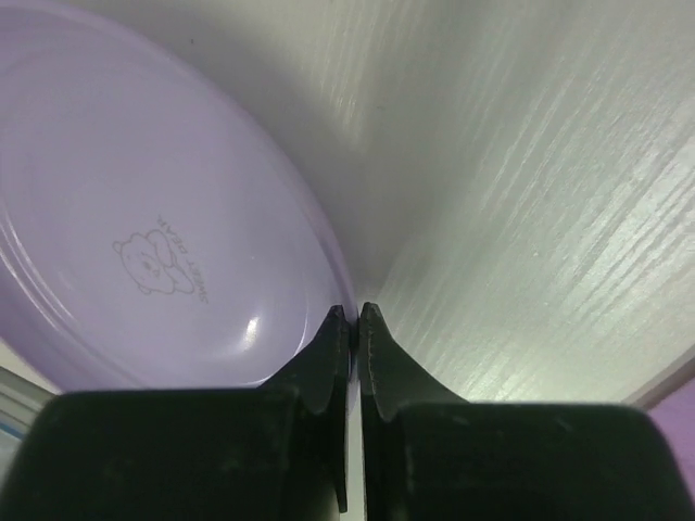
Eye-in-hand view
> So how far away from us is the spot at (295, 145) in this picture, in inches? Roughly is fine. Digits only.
5
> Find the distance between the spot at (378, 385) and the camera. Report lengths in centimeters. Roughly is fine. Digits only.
8
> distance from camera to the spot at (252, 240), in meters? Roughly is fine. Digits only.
0.15
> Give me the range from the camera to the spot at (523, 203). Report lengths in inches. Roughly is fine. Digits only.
5
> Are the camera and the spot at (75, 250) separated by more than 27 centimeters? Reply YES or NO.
NO.
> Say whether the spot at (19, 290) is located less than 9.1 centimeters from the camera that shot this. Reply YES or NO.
NO.
